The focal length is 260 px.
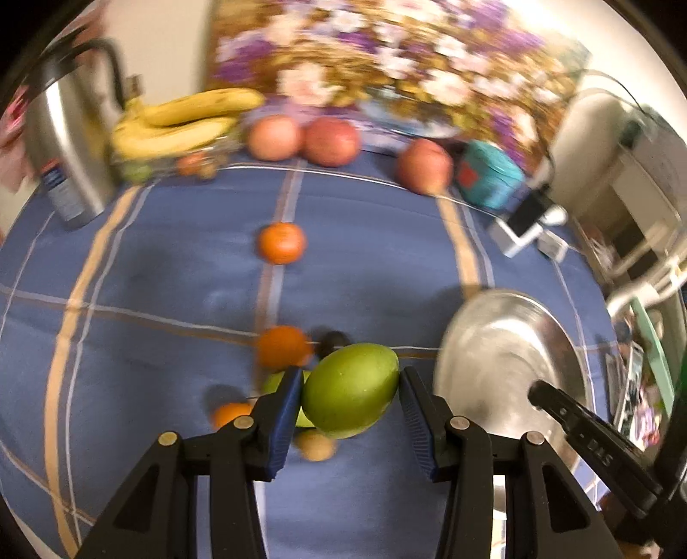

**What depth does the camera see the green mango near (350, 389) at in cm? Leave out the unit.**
9.9

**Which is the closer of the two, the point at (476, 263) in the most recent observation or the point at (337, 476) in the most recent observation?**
point at (337, 476) in the most recent observation

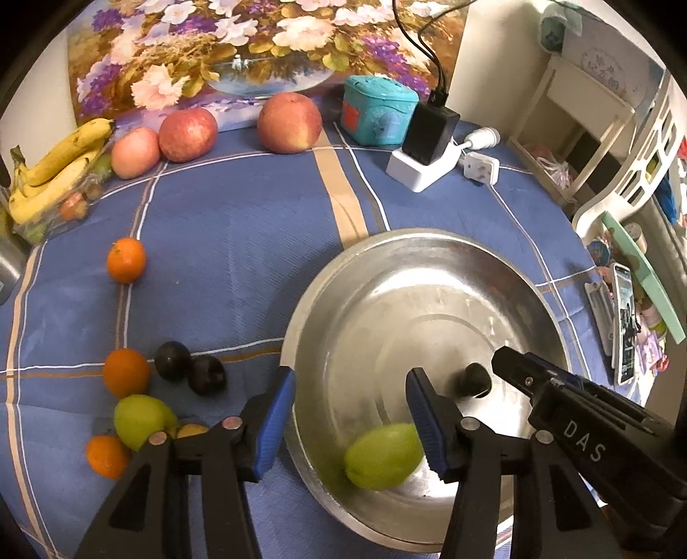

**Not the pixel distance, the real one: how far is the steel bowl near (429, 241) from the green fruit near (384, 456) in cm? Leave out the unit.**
15.6

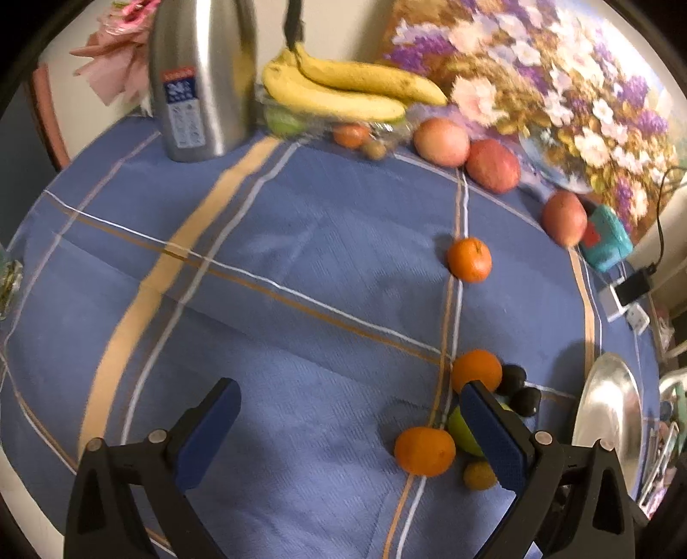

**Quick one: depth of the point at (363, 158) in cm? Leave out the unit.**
26.2

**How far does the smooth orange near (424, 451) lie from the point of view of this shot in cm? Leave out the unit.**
12.3

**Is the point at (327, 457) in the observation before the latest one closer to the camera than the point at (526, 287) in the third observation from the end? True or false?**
true

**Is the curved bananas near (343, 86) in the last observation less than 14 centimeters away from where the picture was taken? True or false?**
false

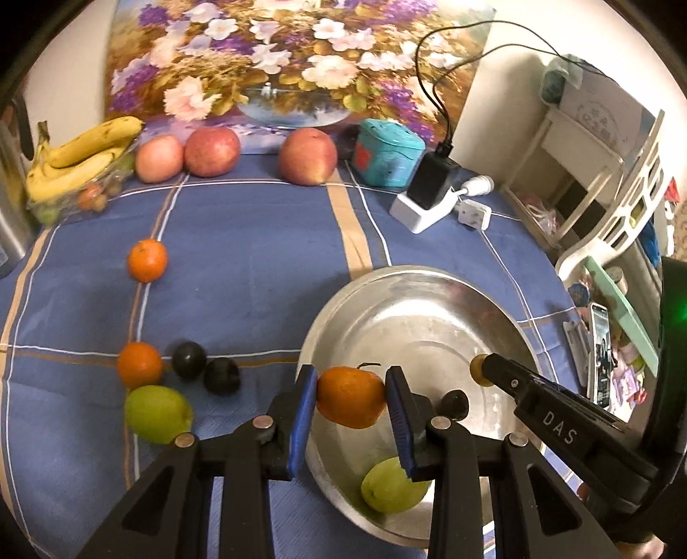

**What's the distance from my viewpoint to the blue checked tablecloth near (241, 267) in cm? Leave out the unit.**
21.9

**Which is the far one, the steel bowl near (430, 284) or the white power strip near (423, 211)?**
white power strip

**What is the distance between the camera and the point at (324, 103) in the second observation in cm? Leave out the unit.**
29.3

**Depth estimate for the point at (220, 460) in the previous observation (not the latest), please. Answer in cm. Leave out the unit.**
12.5

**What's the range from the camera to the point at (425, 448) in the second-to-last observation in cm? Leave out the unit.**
12.4

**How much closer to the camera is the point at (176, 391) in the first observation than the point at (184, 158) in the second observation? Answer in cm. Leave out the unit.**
6.7

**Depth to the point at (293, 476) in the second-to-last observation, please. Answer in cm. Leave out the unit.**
13.0

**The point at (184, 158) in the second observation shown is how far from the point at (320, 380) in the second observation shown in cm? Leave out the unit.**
29.0

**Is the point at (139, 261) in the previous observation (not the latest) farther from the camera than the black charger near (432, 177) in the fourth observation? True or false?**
false

